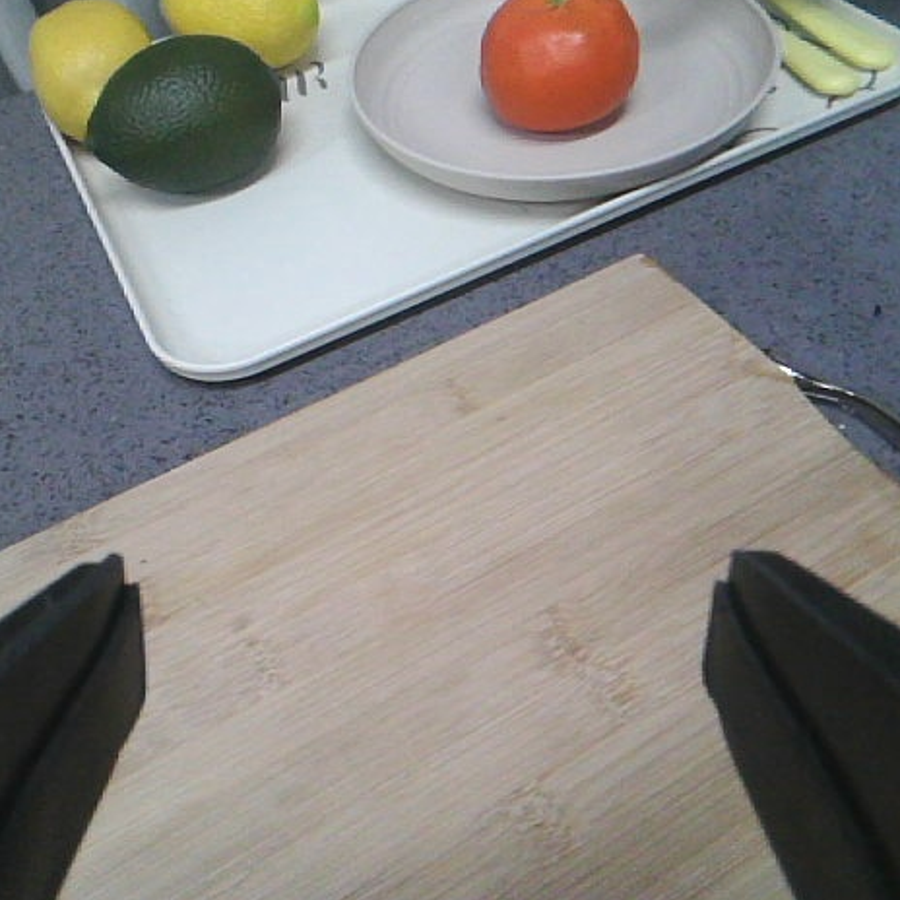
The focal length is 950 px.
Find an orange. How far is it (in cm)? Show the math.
Position in the image: (559, 49)
Edges: (482, 53), (639, 53)
Size in pixels = 639 - 482 = 157 px
Actual size ≈ 6.8 cm
Distance from the camera = focal length * actual size / size in pixels = 950 * 6.8 / 157 = 41.1 cm
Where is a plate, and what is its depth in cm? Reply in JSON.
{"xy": [710, 49], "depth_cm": 47.9}
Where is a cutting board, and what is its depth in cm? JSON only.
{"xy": [425, 594], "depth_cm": 28.0}
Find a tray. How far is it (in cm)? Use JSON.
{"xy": [249, 278], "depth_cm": 40.0}
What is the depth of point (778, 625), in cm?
9.6
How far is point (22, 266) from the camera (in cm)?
42.4
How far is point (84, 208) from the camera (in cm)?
44.9
